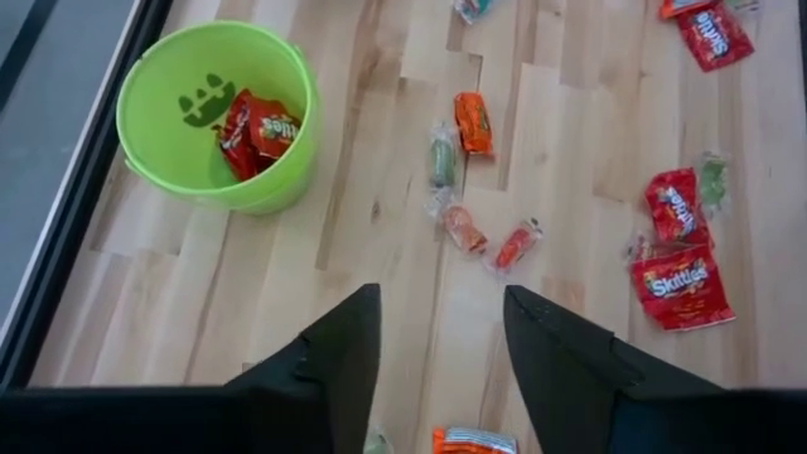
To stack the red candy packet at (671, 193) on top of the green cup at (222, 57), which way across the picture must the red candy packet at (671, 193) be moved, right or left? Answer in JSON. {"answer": "left"}
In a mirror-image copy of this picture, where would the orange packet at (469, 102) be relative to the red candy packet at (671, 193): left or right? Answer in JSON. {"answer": "right"}
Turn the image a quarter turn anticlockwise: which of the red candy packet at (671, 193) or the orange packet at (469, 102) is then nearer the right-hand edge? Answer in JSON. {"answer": "the red candy packet"}
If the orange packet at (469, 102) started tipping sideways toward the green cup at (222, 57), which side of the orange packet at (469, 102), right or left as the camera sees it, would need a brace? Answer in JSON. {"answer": "left"}
